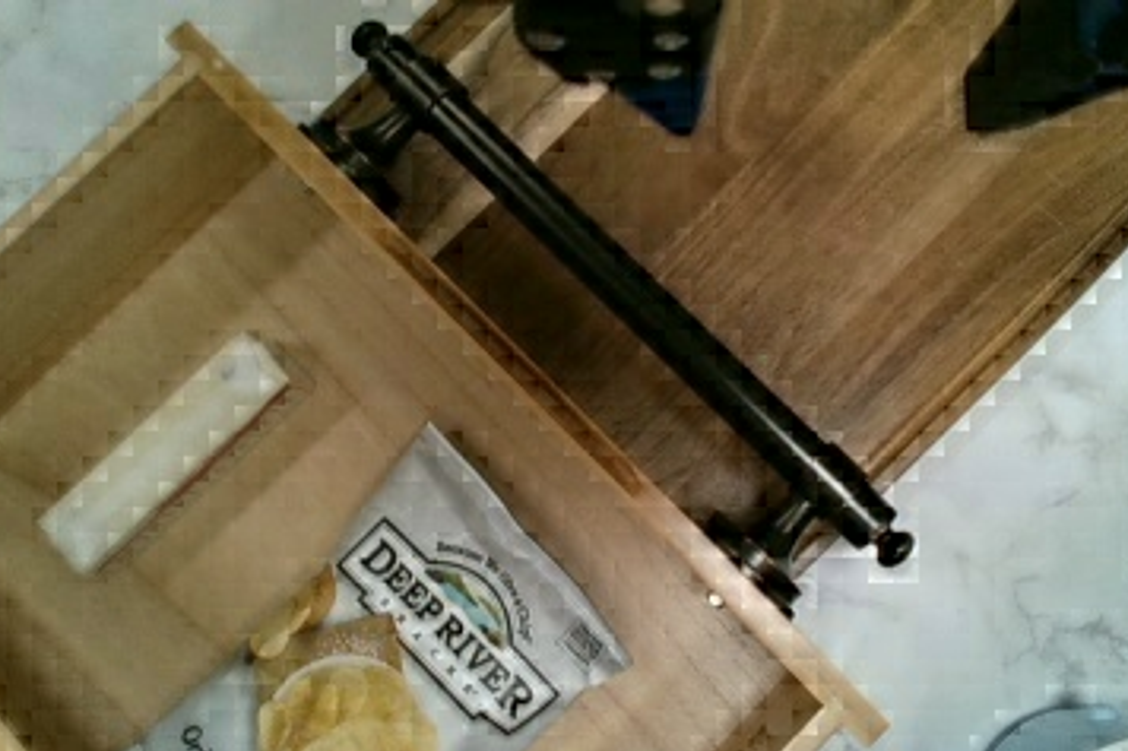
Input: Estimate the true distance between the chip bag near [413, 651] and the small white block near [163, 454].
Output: 12.9 cm
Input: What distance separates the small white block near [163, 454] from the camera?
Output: 39.6 cm
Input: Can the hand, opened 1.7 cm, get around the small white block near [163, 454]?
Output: Nope
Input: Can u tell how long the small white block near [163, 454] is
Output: 11.3 cm
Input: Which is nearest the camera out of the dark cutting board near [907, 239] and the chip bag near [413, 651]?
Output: The chip bag
